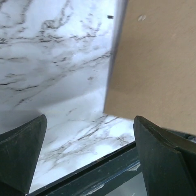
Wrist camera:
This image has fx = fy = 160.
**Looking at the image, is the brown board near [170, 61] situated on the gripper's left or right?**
right

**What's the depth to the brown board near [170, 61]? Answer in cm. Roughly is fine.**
15

